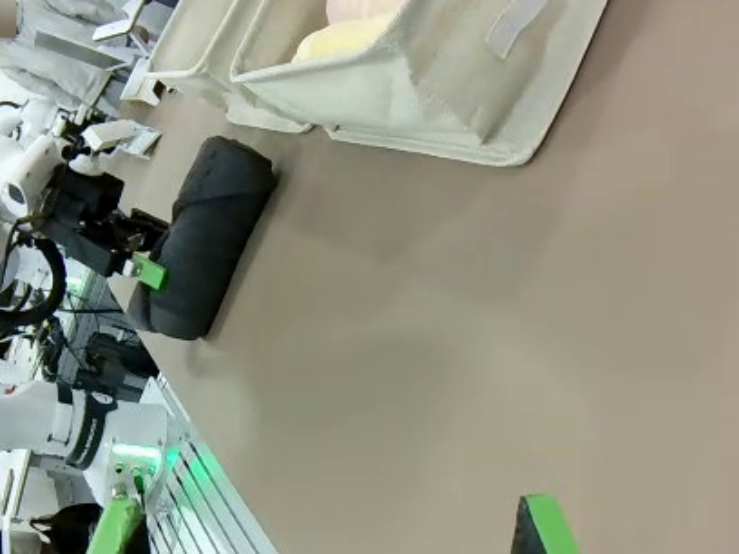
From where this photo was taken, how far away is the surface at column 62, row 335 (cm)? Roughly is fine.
Roughly 199 cm.

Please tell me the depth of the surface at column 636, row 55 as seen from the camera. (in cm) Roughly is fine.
Around 36 cm.

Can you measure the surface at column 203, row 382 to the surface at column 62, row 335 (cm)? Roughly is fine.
Just about 159 cm.

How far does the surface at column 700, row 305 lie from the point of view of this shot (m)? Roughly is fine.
Somewhere near 0.28 m.

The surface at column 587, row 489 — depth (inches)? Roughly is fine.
11 in or so.

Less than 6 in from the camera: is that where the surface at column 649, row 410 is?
nope

